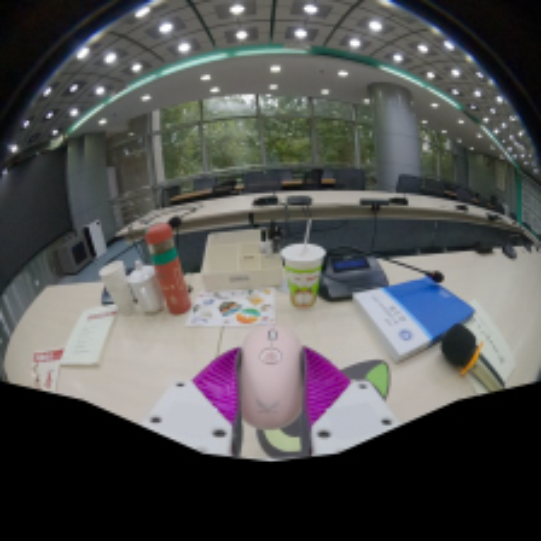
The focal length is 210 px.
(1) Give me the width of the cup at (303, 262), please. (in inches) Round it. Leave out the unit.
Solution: 3
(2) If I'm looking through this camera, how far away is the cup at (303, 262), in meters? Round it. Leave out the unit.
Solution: 0.41
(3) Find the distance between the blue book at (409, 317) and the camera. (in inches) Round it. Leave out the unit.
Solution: 15
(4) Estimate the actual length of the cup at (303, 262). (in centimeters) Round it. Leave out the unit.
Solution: 14
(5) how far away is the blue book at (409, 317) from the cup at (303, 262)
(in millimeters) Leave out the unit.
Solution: 261
